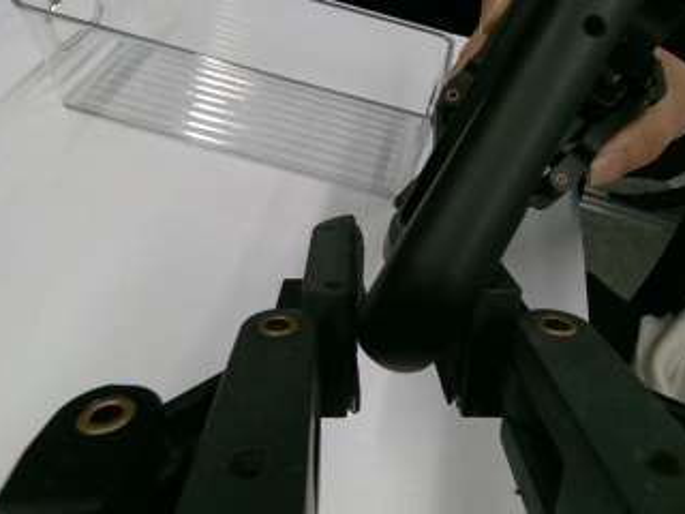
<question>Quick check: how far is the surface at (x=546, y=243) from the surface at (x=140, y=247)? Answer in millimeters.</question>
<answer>~266 mm</answer>
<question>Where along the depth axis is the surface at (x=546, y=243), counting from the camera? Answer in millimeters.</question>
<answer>~322 mm</answer>
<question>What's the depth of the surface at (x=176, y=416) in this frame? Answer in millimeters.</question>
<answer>~65 mm</answer>
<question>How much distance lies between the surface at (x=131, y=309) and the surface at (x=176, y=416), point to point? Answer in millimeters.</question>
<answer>~209 mm</answer>
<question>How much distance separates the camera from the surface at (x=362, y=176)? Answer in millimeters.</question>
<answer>~330 mm</answer>
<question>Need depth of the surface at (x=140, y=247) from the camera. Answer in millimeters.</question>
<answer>~276 mm</answer>
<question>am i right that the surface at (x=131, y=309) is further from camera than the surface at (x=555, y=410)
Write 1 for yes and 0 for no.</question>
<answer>1</answer>
